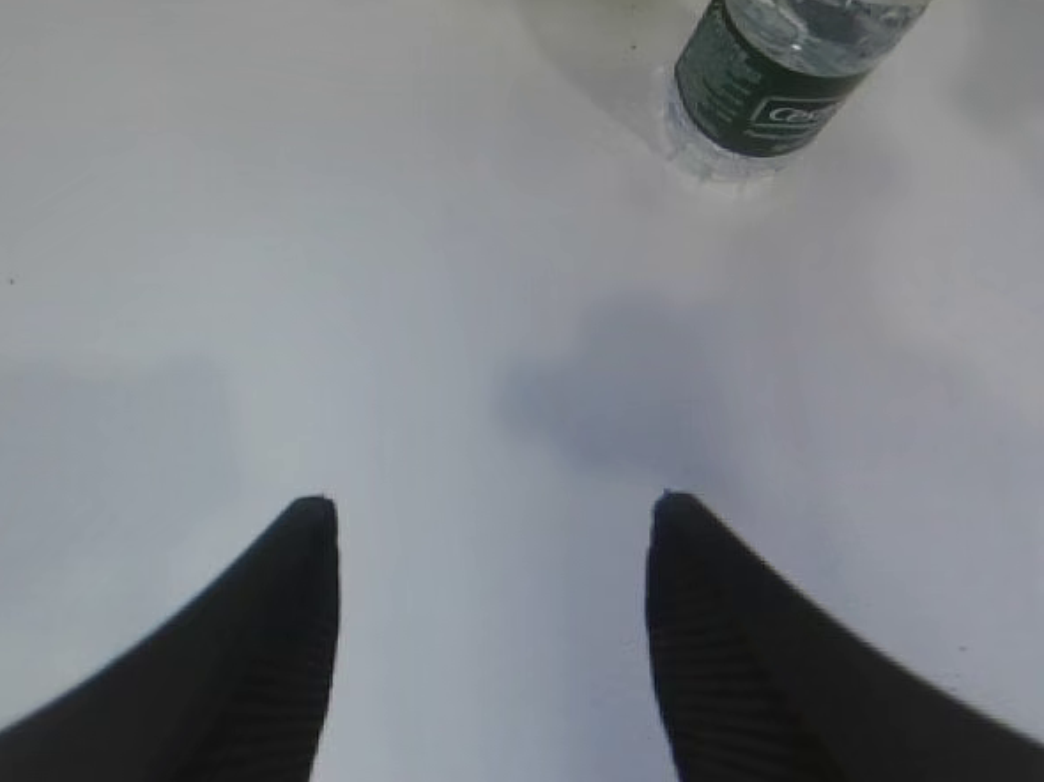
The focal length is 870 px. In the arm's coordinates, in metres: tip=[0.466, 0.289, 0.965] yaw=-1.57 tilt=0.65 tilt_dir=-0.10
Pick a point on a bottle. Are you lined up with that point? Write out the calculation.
Bottle: pixel (809, 7)
Spot straight below the gripper: (444, 571)
Error right in the picture: about 0.098 m
Error up in the picture: about 0.157 m
Picture right, in the arm's axes = (cos(yaw), sin(yaw)) = (cos(-1.57), sin(-1.57)) = (0.001, -1.000)
Picture up, in the arm's axes = (-sin(yaw), cos(yaw)) = (1.000, 0.001)
Move = error right * picture right + error up * picture up = 0.098 * (0.001, -1.000) + 0.157 * (1.000, 0.001) = (0.157, -0.098) m
Target = tip + move = (0.466, 0.289) + (0.157, -0.098) = (0.623, 0.191) m
Distance to move = sqrt(0.157^2 + (-0.098)^2) = 0.185 m
Lined up (within 0.02 m)? 0.185 >= 0.02, so no
